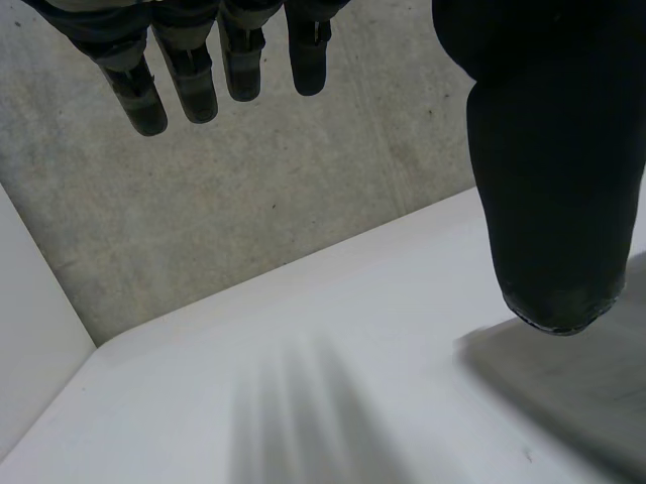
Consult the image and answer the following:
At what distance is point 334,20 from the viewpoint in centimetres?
62.1

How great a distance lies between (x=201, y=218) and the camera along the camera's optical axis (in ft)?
2.114

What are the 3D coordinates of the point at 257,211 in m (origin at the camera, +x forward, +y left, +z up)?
(0.658, 0.109, 0.057)

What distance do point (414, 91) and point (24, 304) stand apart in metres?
0.659

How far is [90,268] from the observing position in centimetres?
63.2

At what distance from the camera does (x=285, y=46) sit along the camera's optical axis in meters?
0.614

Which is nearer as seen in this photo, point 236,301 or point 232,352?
point 232,352

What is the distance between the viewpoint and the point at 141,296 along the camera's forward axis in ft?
2.145

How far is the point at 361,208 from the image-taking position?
68.8cm

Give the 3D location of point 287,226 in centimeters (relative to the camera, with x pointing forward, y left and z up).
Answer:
(67.1, 6.2, 3.2)

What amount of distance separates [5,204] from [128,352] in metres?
0.281

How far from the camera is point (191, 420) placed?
0.341 metres

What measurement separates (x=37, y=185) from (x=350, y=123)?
1.622 ft

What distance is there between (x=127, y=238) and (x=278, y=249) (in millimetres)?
241

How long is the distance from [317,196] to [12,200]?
1.529ft

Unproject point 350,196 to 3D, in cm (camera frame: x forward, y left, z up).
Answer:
(68.0, -4.6, 8.4)

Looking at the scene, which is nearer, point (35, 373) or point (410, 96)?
point (35, 373)

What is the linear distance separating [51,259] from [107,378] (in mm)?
247

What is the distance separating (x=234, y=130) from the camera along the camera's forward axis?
0.626 metres

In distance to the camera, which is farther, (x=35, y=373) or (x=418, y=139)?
(x=418, y=139)

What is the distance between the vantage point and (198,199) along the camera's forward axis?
25.11 inches
